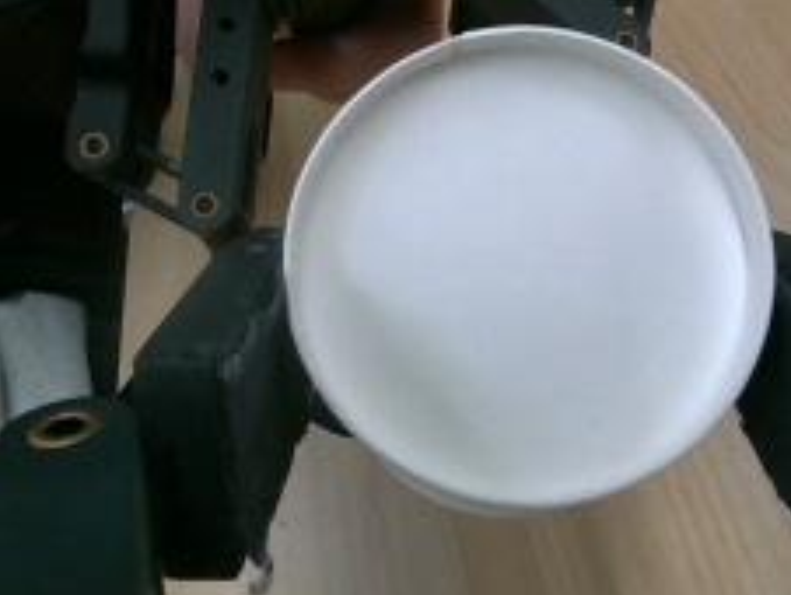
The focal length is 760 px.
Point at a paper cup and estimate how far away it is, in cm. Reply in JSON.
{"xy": [530, 257], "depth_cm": 8.5}
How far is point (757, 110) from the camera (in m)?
0.269
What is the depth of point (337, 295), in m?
0.085
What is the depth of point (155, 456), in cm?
7.1
